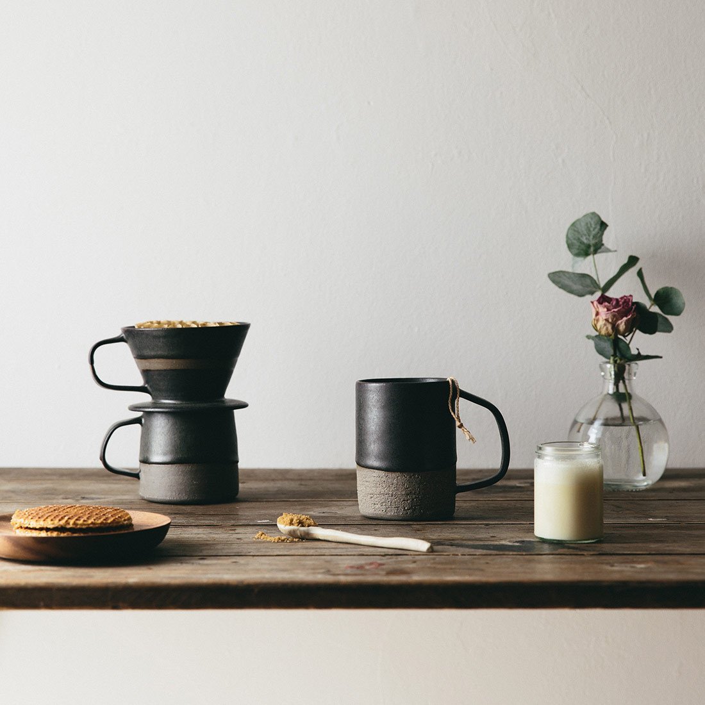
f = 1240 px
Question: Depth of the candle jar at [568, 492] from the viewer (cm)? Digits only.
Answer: 98.0

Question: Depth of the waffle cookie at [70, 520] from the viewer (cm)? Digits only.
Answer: 93.7

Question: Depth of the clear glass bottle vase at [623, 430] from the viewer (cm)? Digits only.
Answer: 122.5

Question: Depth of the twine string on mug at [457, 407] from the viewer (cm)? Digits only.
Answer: 105.7

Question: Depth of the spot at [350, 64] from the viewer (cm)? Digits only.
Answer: 134.5

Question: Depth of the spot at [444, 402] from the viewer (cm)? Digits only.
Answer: 105.9

